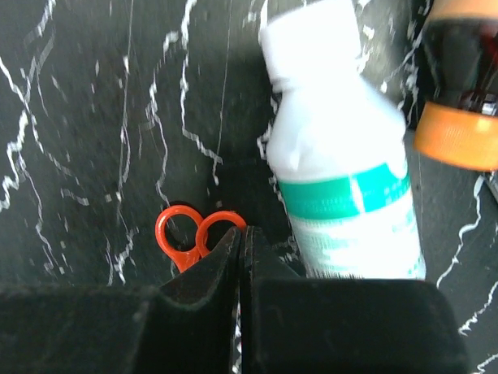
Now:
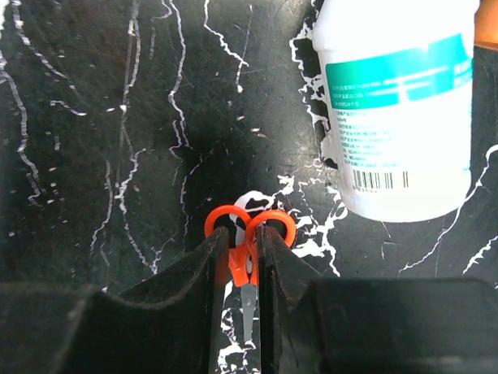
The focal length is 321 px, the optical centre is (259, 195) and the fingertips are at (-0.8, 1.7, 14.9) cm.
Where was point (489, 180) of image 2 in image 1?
[465, 257]
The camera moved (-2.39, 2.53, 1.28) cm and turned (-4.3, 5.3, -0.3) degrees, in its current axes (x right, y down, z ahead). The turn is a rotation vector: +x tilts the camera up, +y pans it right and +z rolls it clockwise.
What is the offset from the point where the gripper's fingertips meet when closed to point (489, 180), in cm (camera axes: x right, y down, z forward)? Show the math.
Same point in image 1: (465, 257)
Lens distortion: small
With the camera's turn undone = (465, 257) rotated by (4.3, -5.3, 0.3) degrees = (423, 231)
Disparity in x = 423 - 489 = -66 px
Pixels from centre = 423 - 259 = 164 px
Depth = (focal length · move right - pixels from centre · move ahead) / disparity = (321 · (-2.39) - 164 · 1.28) / (-66) = (-767.19 - 209.92) / (-66) = -977.11 / (-66) = 14.8 cm
Right of the camera ≈ 10.8 cm
Down from the camera ≈ -0.7 cm
From the fingertips = (right, down, depth) - fingertips = (10.8, -0.7, 14.8) - (-0.8, 1.7, 14.9) = (11.6, -2.4, -0.1) cm
If I closed now, would that point be between the fingertips? no
